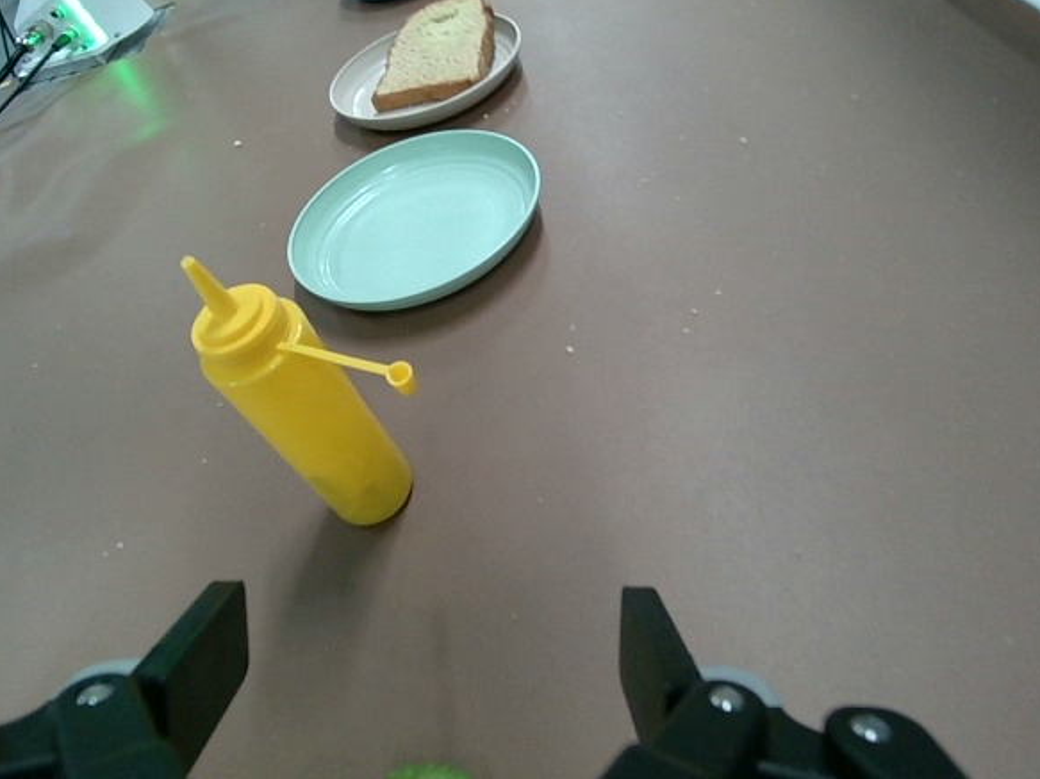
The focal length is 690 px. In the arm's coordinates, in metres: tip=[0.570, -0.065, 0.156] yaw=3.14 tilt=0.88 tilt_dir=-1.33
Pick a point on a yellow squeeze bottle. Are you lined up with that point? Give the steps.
Yellow squeeze bottle: at (263, 355)
Spot straight below the gripper: (566, 750)
Gap right in the picture ≈ -0.078 m
Gap up in the picture ≈ 0.112 m
Picture right, in the arm's axes = (cos(yaw), sin(yaw)) = (cos(3.14), sin(3.14)) = (-1.000, 0.002)
Picture up, in the arm's axes = (-sin(yaw), cos(yaw)) = (-0.002, -1.000)
Move = gap right × picture right + gap up × picture up = -0.078 × (-1.000, 0.002) + 0.112 × (-0.002, -1.000) = (0.078, -0.112) m
New position = tip + move = (0.570, -0.065) + (0.078, -0.112) = (0.648, -0.177) m
Length of the move = √(0.078² + (-0.112)²) = 0.136 m
Lined up (within 0.02 m)? 0.136 ≥ 0.02, so no
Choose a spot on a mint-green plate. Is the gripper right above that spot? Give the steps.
Mint-green plate: at (418, 218)
Spot straight below the gripper: (566, 750)
Gap right in the picture ≈ -0.081 m
Gap up in the picture ≈ 0.376 m
Picture right, in the arm's axes = (cos(yaw), sin(yaw)) = (cos(3.14), sin(3.14)) = (-1.000, 0.002)
Picture up, in the arm's axes = (-sin(yaw), cos(yaw)) = (-0.002, -1.000)
Move = gap right × picture right + gap up × picture up = -0.081 × (-1.000, 0.002) + 0.376 × (-0.002, -1.000) = (0.080, -0.376) m
New position = tip + move = (0.570, -0.065) + (0.080, -0.376) = (0.650, -0.441) m
Length of the move = √(0.080² + (-0.376)²) = 0.384 m
Lined up (within 0.02 m)? 0.384 ≥ 0.02, so no
